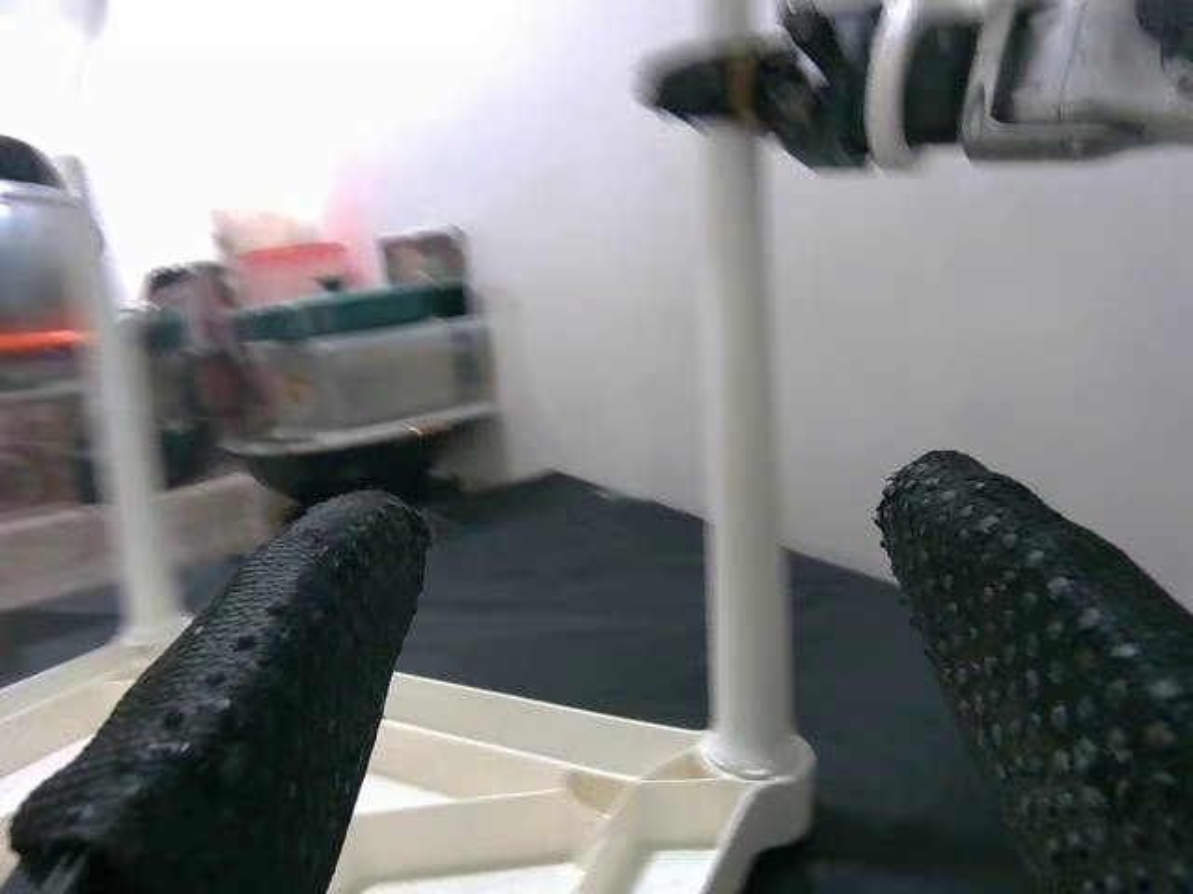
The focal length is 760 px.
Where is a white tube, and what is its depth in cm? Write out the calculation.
Pixel: (752, 736)
Edge pixels: (744, 129), (749, 775)
Size in pixels = √((749 - 744)² + (775 - 129)²) = 646 px
Real size ≈ 32.7 cm
Distance from the camera = focal length × real size / size in pixels = 760 × 32.7 / 646 = 38.5 cm
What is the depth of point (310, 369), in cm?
107.7
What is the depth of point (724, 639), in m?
0.403
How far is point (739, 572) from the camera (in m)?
0.397
